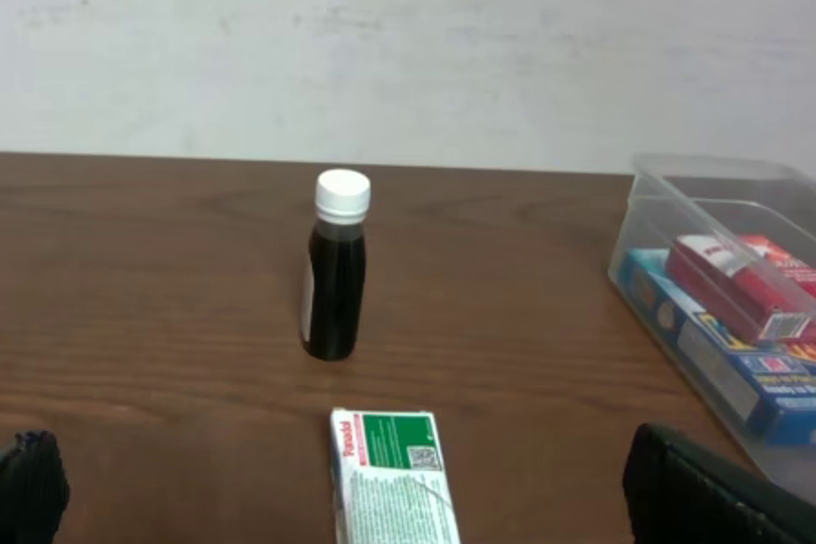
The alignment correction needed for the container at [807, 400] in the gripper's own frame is 253 mm right and 138 mm down.
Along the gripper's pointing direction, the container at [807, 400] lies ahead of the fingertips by 174 mm.
